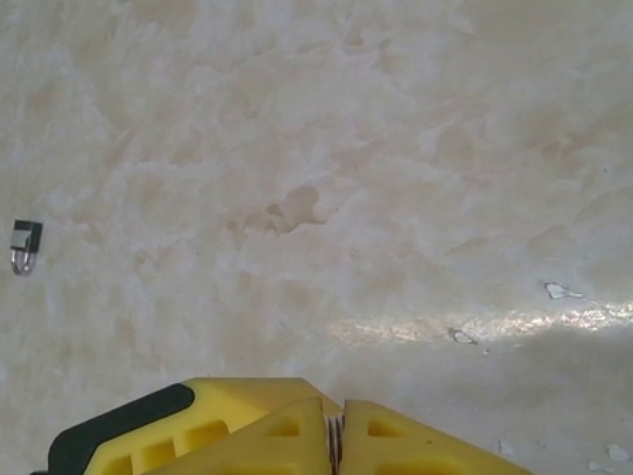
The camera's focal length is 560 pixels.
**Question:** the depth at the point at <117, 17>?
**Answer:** Close to 47.6 centimeters.

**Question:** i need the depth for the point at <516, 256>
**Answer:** Looks like 26.9 centimeters.

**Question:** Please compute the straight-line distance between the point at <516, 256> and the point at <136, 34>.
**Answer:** Close to 35.9 centimeters.

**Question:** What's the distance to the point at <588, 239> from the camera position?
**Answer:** 25.2 centimeters.

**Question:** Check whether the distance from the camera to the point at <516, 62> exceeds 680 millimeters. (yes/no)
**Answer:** no

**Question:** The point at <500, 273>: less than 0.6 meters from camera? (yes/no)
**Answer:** yes

